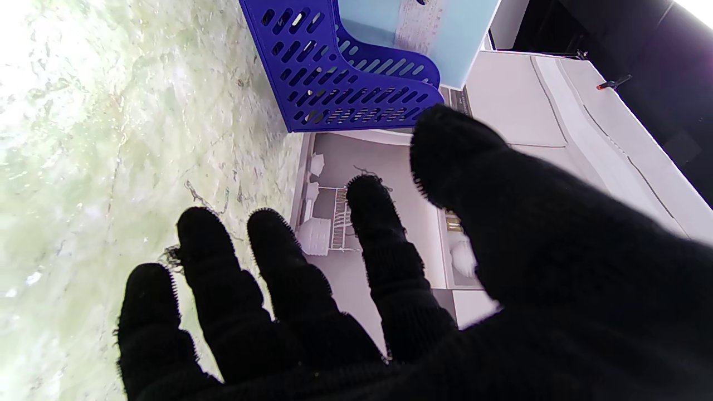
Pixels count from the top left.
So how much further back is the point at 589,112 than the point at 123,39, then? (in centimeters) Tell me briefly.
86.1 centimeters farther.

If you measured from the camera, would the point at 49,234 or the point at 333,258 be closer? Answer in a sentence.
The point at 49,234 sits closer.

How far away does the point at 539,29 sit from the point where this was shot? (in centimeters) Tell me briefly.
Roughly 429.1 centimeters.

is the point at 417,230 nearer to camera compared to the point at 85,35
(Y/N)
N

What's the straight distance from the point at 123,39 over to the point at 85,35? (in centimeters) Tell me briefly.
Around 3.2 centimeters, point to point.

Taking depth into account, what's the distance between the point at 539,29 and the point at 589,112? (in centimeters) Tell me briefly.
Estimated: 425.3 centimeters.

